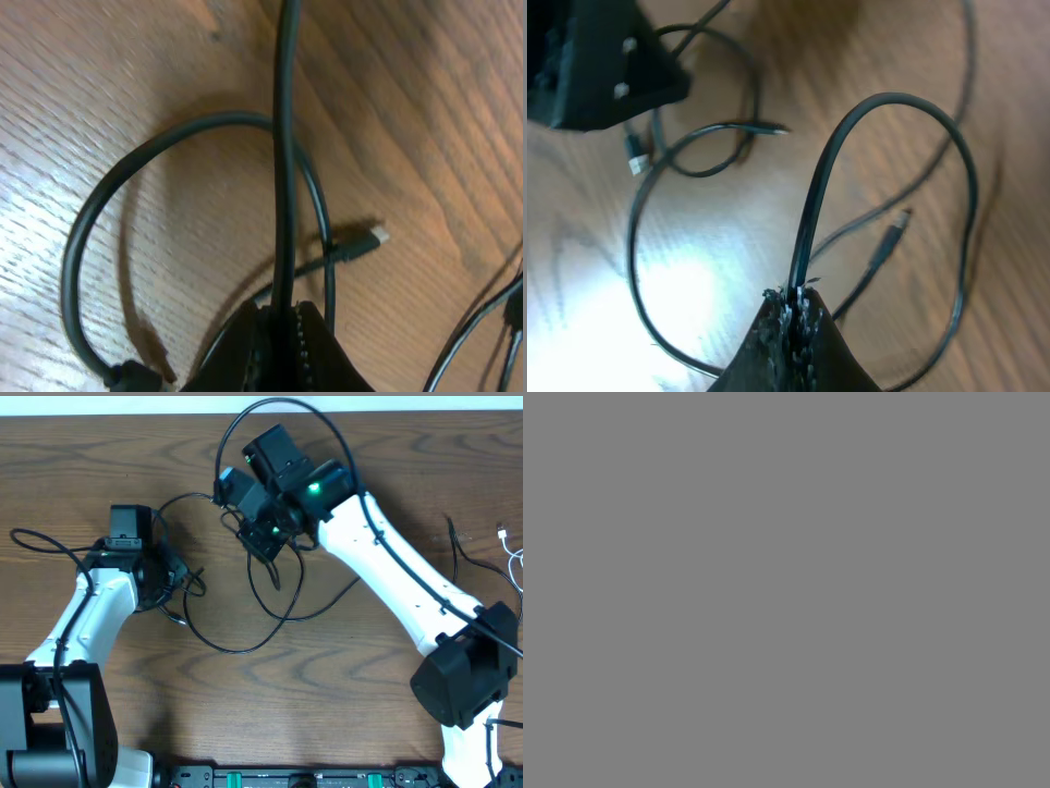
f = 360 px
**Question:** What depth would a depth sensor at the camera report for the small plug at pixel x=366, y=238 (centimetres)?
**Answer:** 15.9 cm

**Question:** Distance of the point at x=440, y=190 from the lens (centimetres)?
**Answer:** 16.8 cm

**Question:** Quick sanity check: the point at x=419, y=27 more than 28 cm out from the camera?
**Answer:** no

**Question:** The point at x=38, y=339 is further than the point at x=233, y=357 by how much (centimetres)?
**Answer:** 7.0 cm

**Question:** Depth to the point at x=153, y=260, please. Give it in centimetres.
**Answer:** 13.9 cm

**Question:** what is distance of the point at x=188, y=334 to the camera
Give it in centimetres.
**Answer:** 15.0 cm

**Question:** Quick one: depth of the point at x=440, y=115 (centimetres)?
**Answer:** 15.8 cm

